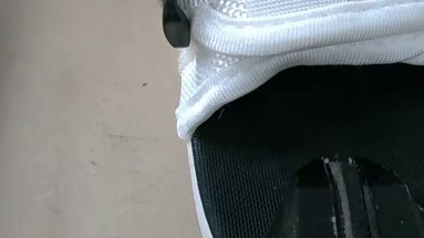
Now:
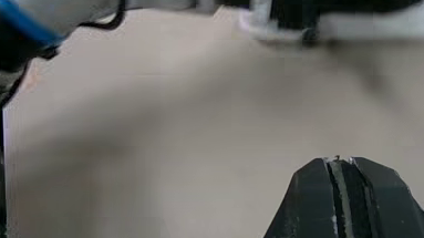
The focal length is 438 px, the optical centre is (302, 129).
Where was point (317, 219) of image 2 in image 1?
on the gripper
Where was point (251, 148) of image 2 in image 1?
out of view
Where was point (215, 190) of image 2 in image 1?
out of view
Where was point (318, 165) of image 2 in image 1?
on the gripper
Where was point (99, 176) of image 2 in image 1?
out of view
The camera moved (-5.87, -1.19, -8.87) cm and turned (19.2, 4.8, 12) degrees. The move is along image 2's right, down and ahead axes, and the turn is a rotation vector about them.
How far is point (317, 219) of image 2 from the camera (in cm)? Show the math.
Same point in image 1: it moves with the camera, so can't triangulate
Depth by eye ≈ 6.9 cm
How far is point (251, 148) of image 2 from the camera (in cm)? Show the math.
Same point in image 1: out of view, so can't triangulate
Depth by eye ≈ 26.8 cm
